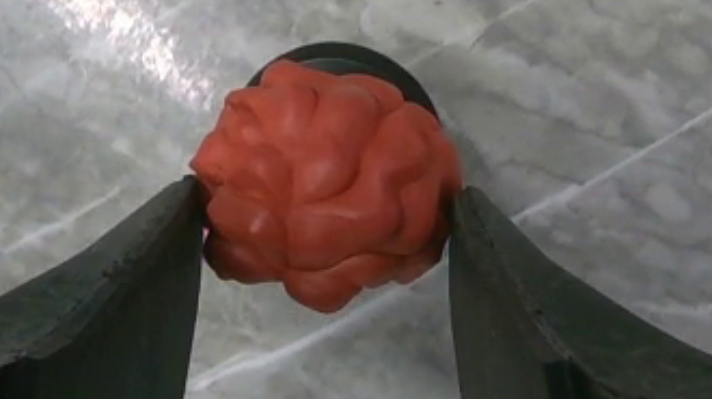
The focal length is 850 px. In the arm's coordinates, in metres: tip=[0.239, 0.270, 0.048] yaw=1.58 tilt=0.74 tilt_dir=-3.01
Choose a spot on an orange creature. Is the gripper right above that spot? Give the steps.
Orange creature: pixel (329, 175)
Going straight down, the gripper lands at: (323, 207)
Gap right in the picture ≈ 0.004 m
Gap up in the picture ≈ 0.010 m
Picture right, in the arm's axes = (cos(yaw), sin(yaw)) = (cos(1.58), sin(1.58)) = (-0.009, 1.000)
Picture up, in the arm's axes = (-sin(yaw), cos(yaw)) = (-1.000, -0.009)
Move = gap right × picture right + gap up × picture up = 0.004 × (-0.009, 1.000) + 0.010 × (-1.000, -0.009) = (-0.010, 0.004) m
New position = tip + move = (0.239, 0.270) + (-0.010, 0.004) = (0.229, 0.274) m
Distance to move = √((-0.010)² + 0.004²) = 0.011 m
Lined up (within 0.02 m)? 0.011 < 0.02, so yes
